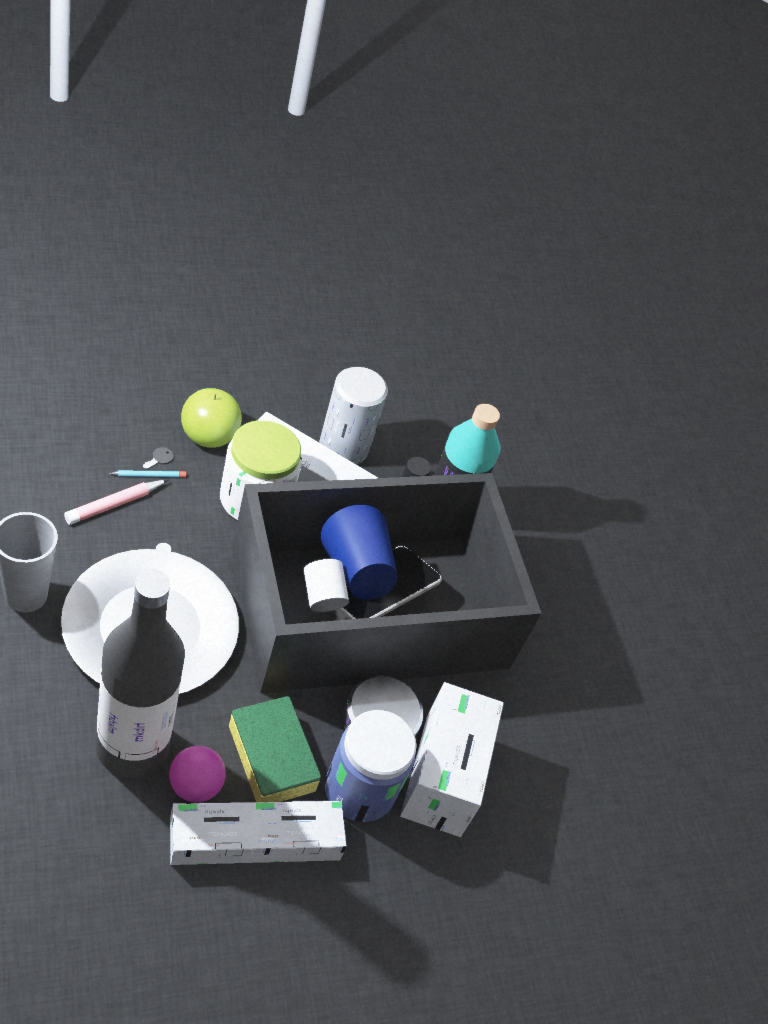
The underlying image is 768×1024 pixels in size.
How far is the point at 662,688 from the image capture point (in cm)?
149.6

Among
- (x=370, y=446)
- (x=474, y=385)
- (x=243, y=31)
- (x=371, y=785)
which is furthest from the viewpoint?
(x=243, y=31)

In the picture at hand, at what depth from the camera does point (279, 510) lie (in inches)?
56.29

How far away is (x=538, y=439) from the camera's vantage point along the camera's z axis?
170.9 cm

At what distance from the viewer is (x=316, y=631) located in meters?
1.296

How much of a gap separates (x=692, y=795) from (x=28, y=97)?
1.417 m

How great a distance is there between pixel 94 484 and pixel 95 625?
0.671ft

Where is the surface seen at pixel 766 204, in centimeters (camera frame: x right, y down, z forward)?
(67.2, -54.0, 218.5)

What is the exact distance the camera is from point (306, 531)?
4.841 ft

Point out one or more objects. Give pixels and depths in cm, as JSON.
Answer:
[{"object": "sponge", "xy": [274, 751], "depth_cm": 129.8}, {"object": "key", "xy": [160, 457], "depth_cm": 154.4}]

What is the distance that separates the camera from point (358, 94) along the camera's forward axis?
6.967 ft

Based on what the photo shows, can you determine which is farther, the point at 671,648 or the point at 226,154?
the point at 226,154

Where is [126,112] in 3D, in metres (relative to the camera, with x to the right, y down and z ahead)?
(-0.405, -0.628, 1.956)

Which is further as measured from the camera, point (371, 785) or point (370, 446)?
point (370, 446)

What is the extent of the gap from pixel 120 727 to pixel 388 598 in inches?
14.13

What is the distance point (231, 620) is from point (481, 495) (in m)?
0.333

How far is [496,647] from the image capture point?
4.641 ft

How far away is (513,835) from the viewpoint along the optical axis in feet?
4.379
